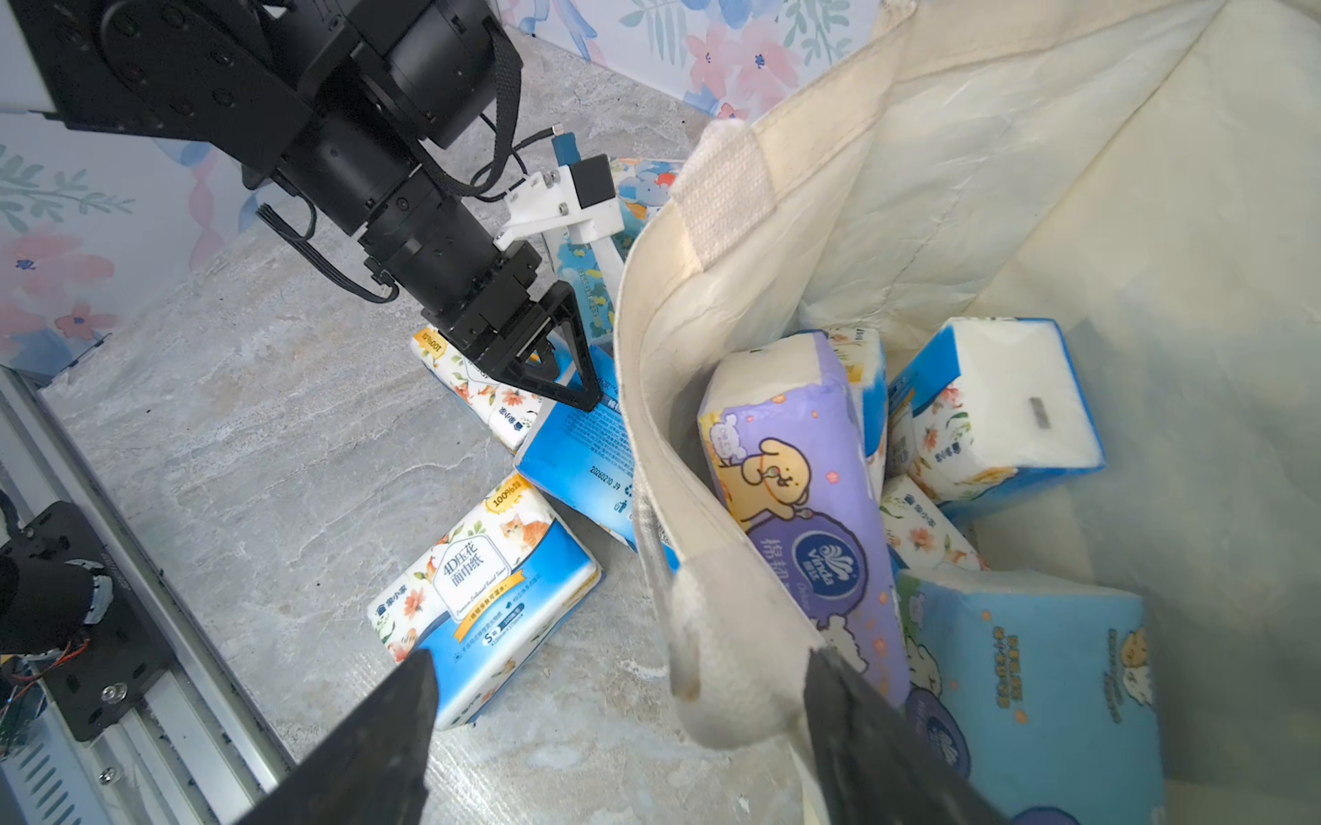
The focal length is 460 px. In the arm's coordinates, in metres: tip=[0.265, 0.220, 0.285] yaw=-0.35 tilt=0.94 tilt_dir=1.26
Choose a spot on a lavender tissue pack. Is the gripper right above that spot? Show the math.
Lavender tissue pack: at (777, 419)
Spot straight below the gripper: (652, 670)
Error right in the image: about 0.051 m
Error up in the image: about 0.079 m
Image right, in the arm's axes = (cos(yaw), sin(yaw)) = (cos(-0.35), sin(-0.35)) = (0.939, -0.343)
Image up, in the arm's axes = (-sin(yaw), cos(yaw)) = (0.343, 0.939)
Move = error right * image right + error up * image up = 0.051 * (0.939, -0.343) + 0.079 * (0.343, 0.939) = (0.075, 0.057) m
New position = tip + move = (0.265, 0.220) + (0.075, 0.057) = (0.340, 0.277) m
Length of the move = sqrt(0.075^2 + 0.057^2) = 0.094 m
Lined up (within 0.02 m)? 0.094 >= 0.02, so no
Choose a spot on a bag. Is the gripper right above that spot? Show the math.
Bag: at (1043, 159)
Spot straight below the gripper: (652, 670)
Error right in the image: about 0.198 m
Error up in the image: about 0.211 m
Image right, in the arm's axes = (cos(yaw), sin(yaw)) = (cos(-0.35), sin(-0.35)) = (0.939, -0.343)
Image up, in the arm's axes = (-sin(yaw), cos(yaw)) = (0.343, 0.939)
Move = error right * image right + error up * image up = 0.198 * (0.939, -0.343) + 0.211 * (0.343, 0.939) = (0.258, 0.130) m
New position = tip + move = (0.265, 0.220) + (0.258, 0.130) = (0.523, 0.350) m
Length of the move = sqrt(0.258^2 + 0.130^2) = 0.289 m
Lined up (within 0.02 m)? 0.289 >= 0.02, so no
